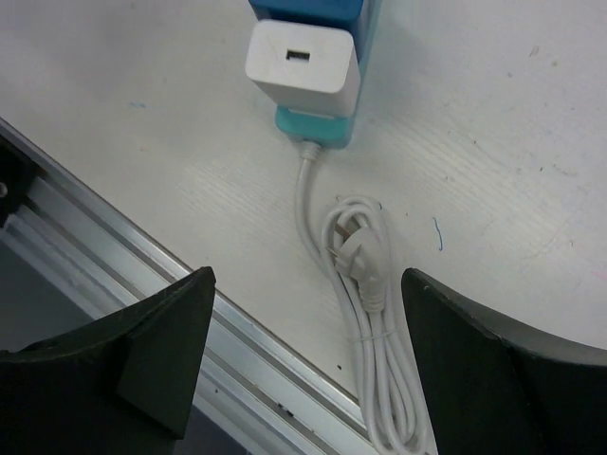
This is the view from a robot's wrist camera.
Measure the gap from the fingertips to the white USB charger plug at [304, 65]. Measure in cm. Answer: The fingertips are 11.0 cm from the white USB charger plug at [304, 65].
